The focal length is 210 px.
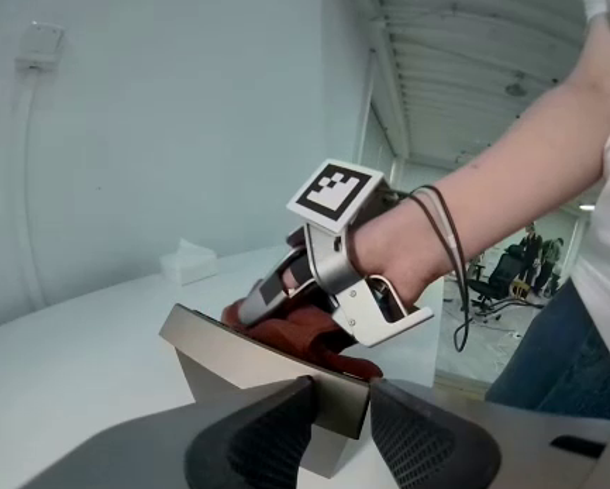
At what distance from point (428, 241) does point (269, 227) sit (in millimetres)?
893

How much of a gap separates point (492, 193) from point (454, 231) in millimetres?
39

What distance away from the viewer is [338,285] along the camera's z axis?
0.492ft

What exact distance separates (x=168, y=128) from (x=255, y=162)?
0.365m

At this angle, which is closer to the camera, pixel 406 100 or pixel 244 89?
pixel 244 89

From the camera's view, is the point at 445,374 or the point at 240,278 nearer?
the point at 240,278

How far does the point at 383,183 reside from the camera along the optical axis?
0.164 meters

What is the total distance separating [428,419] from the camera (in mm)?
45

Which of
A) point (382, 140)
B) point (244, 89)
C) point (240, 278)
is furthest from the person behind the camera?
point (382, 140)

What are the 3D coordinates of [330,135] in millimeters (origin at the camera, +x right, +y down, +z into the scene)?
(152, -724, 1364)

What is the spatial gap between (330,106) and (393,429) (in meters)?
1.540

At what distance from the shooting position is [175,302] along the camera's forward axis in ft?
1.179

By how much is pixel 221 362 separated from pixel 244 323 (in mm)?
91

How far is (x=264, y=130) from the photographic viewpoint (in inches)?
32.55

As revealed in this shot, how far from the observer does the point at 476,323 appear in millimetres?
1947

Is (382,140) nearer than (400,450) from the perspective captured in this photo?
No

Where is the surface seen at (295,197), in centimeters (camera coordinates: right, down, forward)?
(-0.9, -4.2, 19.2)

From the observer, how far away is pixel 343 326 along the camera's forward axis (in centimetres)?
15.3

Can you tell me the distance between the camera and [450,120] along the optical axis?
9.305ft

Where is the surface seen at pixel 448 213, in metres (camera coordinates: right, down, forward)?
(0.094, -0.024, 0.123)

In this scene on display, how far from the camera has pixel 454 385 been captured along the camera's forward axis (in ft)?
3.655

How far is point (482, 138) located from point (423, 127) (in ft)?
3.630

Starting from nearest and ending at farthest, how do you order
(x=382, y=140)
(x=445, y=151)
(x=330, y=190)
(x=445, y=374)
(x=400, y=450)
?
(x=400, y=450), (x=330, y=190), (x=445, y=374), (x=382, y=140), (x=445, y=151)
